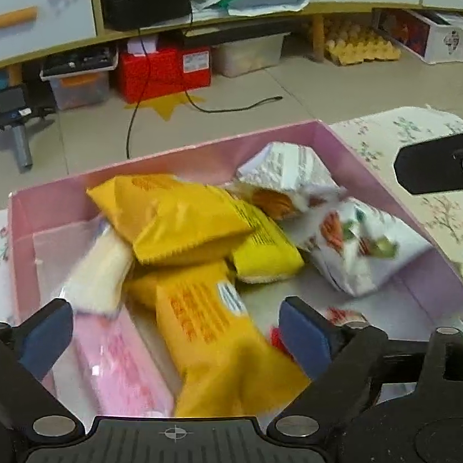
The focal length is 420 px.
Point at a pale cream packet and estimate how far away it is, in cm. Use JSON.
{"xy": [101, 272], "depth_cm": 23.1}
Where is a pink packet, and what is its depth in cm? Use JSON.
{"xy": [121, 361], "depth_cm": 20.3}
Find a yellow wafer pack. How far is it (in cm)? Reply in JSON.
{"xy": [176, 224], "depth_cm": 21.0}
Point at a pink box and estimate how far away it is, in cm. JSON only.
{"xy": [367, 182], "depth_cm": 28.1}
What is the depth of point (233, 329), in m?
0.193
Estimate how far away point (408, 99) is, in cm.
103.4
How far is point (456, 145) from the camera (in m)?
0.112
